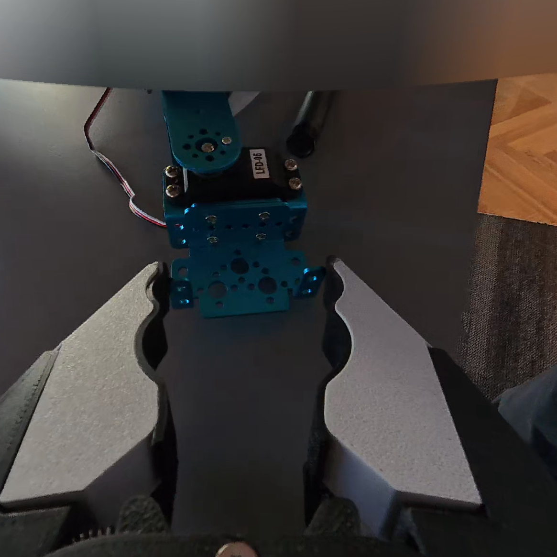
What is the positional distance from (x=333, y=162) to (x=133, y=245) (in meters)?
0.119

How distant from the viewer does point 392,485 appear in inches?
2.48

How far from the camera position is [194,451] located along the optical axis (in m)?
0.133

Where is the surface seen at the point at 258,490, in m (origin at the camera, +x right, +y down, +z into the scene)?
(-0.007, 0.072, 0.126)

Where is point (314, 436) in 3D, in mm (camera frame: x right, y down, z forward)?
(11, 52, 124)

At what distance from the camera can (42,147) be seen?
24.9 centimetres

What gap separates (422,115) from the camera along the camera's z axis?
9.59 inches

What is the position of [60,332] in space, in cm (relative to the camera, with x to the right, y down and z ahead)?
(-9.8, 2.5, 16.5)

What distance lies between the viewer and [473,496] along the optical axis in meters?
0.062

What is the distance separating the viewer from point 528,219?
1.591 meters

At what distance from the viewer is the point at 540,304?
1.367 metres

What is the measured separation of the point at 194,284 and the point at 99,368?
0.241 feet

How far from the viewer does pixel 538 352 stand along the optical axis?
1268 millimetres

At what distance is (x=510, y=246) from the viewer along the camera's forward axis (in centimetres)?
151.5

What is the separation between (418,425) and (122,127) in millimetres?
259
